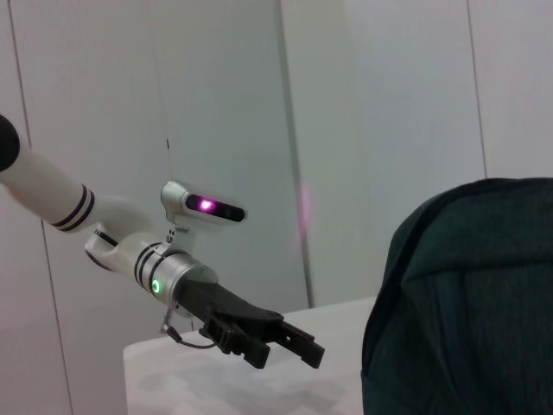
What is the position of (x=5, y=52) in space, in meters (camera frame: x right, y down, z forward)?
(-0.765, -0.435, 1.460)

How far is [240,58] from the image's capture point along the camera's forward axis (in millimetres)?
1580

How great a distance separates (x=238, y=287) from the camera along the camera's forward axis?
62.42 inches

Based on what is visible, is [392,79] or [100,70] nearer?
[392,79]

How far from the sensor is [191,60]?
1559 mm

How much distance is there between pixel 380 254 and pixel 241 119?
65.3 centimetres

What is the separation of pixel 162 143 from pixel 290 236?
477 mm

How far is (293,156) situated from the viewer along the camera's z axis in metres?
1.606

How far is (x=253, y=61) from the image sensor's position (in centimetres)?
158.5

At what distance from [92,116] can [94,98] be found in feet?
0.164

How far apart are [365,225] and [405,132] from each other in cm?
28.5

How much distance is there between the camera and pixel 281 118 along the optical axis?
5.254ft

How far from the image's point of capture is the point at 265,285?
1.603 m

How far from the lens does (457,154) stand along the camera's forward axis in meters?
0.882

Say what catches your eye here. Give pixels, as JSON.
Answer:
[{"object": "bag", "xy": [467, 303]}]

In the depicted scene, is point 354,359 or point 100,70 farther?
point 100,70

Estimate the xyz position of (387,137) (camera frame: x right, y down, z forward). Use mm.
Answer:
(214, -148, 1065)

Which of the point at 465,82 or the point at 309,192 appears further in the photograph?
the point at 309,192
